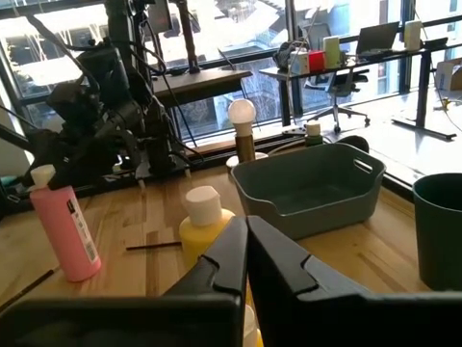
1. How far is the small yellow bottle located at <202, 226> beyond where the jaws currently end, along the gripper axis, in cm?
12.1 cm
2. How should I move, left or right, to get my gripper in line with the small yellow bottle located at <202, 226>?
Left
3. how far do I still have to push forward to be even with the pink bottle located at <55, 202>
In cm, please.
25.3 cm
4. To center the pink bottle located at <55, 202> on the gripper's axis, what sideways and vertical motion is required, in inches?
Left: 8.6 in / down: 4.6 in
